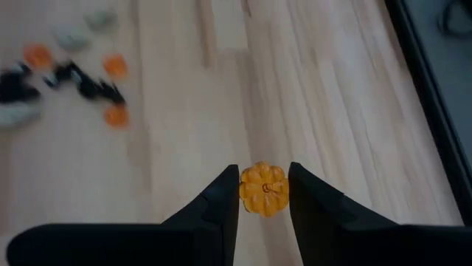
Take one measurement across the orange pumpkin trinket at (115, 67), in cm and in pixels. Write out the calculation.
Real span: about 2.2 cm
Edges: (106, 71), (125, 63)
Apparent span = sqrt((125 - 106)^2 + (71 - 63)^2) = 21 px
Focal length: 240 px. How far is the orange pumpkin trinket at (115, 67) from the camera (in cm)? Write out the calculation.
Distance = focal length * real span / apparent span = 240 * 2.2 / 21 = 25.1 cm
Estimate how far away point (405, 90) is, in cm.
35.9
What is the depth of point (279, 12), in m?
0.346
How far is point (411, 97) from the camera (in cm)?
35.7
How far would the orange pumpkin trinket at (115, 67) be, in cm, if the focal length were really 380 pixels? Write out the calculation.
Distance = focal length * real span / apparent span = 380 * 2.2 / 21 = 39.8 cm
